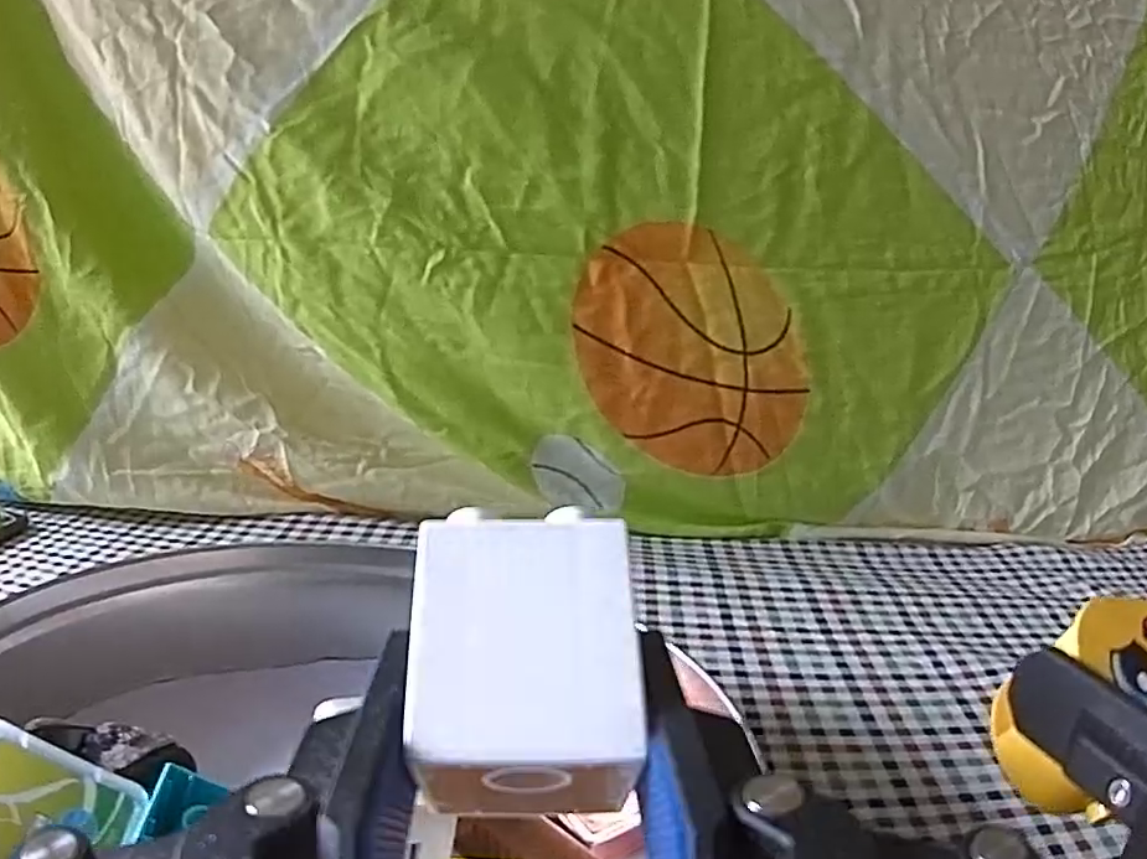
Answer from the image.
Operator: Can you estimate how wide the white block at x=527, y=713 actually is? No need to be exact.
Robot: 31 millimetres
